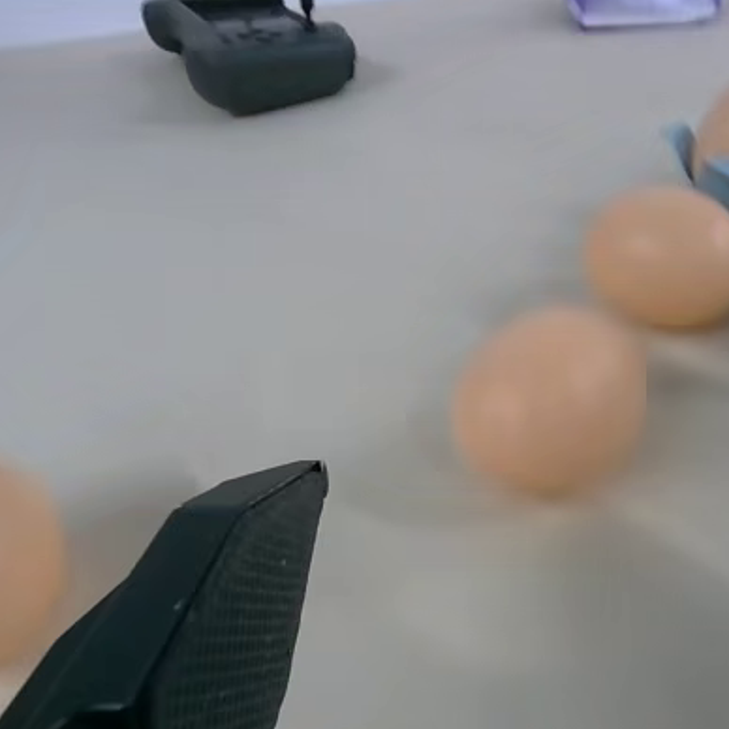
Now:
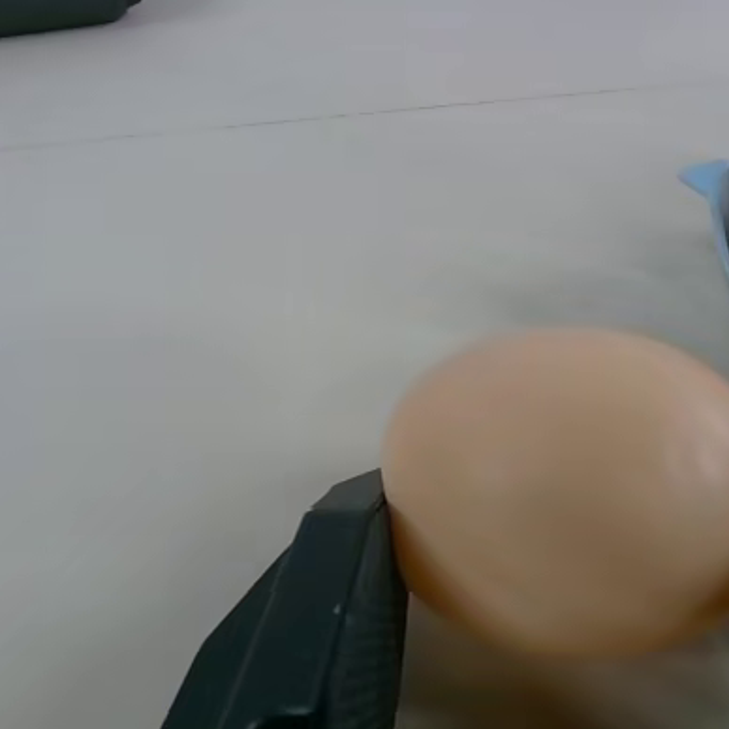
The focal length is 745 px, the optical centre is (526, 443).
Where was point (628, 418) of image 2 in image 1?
[658, 225]
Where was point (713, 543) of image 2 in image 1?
[692, 267]
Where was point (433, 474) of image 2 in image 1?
[584, 252]
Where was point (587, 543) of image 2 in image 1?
[643, 268]
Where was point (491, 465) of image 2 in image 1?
[606, 245]
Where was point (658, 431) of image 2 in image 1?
[670, 228]
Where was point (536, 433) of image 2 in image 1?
[623, 232]
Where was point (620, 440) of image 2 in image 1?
[655, 232]
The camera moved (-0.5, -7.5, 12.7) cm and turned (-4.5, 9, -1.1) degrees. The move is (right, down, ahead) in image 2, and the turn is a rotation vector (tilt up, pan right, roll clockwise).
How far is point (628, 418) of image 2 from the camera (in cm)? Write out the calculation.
In image 1: (658, 225)
Lens distortion: small
Without the rotation = (658, 225) rotated by (4.5, -9, 1.1) degrees = (546, 165)
Disparity in y = 165 − 418 = -253 px
Pixels from centre = 165 − 443 = -278 px
Depth = (focal length × move down − pixels from centre × move ahead) / disparity = (745 × (-7.5) − (-278) × 12.7) / (-253) = (-5587.5 − (-3530.6)) / (-253) = -2056.9 / (-253) = 8.1 cm
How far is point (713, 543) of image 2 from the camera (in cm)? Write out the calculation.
In image 1: (692, 267)
Lens distortion: small
Without the rotation = (692, 267) rotated by (4.5, -9, 1.1) degrees = (578, 211)
Disparity in y = 211 − 543 = -332 px
Pixels from centre = 211 − 443 = -232 px
Depth = (focal length × move down − pixels from centre × move ahead) / disparity = (745 × (-7.5) − (-232) × 12.7) / (-332) = (-5587.5 − (-2946.4)) / (-332) = -2641.1 / (-332) = 8.0 cm
